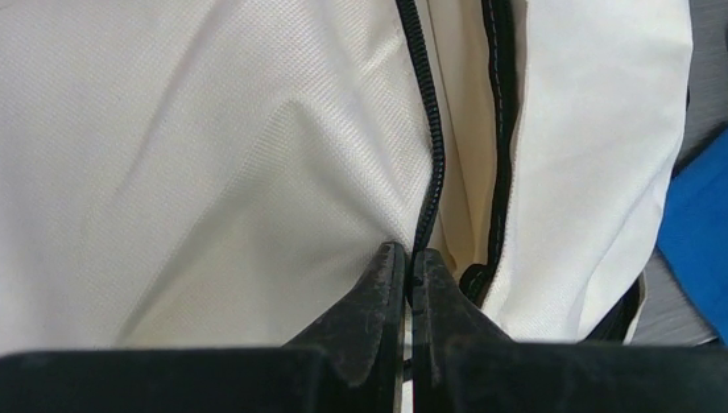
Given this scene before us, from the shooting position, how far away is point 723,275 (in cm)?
37.0

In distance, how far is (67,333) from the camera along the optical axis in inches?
9.24

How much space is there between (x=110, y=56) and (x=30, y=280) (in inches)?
3.69

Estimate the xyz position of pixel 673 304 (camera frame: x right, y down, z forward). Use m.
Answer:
(0.210, 0.067, 0.370)

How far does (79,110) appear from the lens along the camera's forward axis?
0.742 feet

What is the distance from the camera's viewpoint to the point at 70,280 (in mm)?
236

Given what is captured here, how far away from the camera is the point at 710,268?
36.8cm

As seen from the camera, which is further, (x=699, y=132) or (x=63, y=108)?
(x=699, y=132)

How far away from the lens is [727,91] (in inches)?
14.70

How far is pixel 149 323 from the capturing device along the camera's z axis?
230 mm

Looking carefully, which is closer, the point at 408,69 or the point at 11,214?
the point at 408,69

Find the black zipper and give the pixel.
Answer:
(435,151)

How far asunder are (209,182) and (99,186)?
0.144 feet

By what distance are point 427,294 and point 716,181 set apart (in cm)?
34.1

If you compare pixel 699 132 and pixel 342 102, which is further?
pixel 699 132

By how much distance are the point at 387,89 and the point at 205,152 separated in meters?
0.073

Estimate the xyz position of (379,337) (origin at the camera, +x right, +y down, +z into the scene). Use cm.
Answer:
(0.2, 2.0, 8.7)

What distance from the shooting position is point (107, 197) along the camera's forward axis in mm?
229
